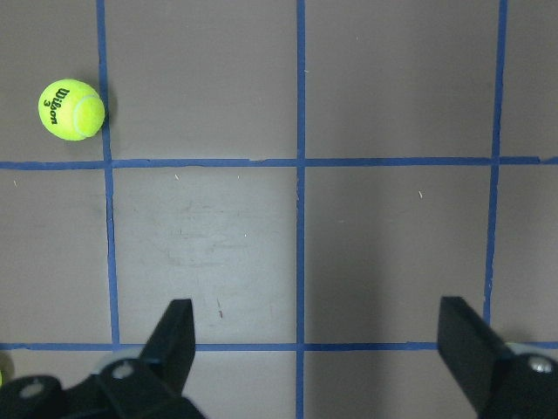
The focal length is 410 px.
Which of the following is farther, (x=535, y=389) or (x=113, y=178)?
(x=113, y=178)

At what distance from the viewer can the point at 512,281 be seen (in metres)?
0.516

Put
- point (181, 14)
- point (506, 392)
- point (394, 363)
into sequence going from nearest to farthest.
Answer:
point (506, 392) → point (181, 14) → point (394, 363)

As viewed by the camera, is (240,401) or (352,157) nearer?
(352,157)

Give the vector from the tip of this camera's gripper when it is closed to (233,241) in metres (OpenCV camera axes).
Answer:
(-0.078, 0.003, 0.352)

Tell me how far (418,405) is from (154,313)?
1.194 ft

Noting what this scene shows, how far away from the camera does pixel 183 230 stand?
1.673 feet

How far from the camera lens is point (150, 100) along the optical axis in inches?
19.42

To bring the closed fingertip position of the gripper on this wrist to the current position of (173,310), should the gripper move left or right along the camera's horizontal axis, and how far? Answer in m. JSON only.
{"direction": "left", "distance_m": 0.048}

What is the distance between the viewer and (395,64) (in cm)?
48.8

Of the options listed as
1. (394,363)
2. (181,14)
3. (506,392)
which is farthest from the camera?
(394,363)

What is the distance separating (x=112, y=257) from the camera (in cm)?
51.4

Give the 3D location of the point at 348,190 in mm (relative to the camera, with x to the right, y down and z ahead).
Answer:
(77, -22, 504)

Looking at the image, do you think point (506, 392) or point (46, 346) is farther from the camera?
point (46, 346)

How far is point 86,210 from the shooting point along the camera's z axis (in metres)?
0.508

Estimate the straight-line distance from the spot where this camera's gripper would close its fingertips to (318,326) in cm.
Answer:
38.2

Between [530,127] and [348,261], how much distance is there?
10.86 inches

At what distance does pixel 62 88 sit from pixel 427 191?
0.433 m

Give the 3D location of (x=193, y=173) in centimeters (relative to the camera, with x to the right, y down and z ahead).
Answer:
(-11.4, -4.3, 50.2)

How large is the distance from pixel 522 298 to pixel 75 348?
1.898 ft

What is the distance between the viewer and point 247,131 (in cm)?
49.7

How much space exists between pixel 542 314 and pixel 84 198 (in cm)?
59.8

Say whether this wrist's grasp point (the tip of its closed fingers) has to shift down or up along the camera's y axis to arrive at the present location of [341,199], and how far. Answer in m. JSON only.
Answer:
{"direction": "up", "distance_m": 0.049}

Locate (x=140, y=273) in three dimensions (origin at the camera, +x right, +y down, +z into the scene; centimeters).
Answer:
(-18.4, 8.3, 51.6)

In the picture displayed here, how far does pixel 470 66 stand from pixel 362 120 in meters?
0.143

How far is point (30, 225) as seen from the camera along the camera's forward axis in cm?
51.0

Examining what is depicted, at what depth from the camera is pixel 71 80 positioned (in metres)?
0.448
